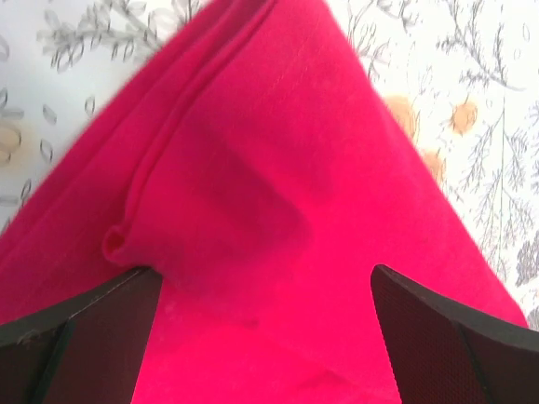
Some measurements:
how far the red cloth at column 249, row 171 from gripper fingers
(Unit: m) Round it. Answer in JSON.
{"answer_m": 0.04}
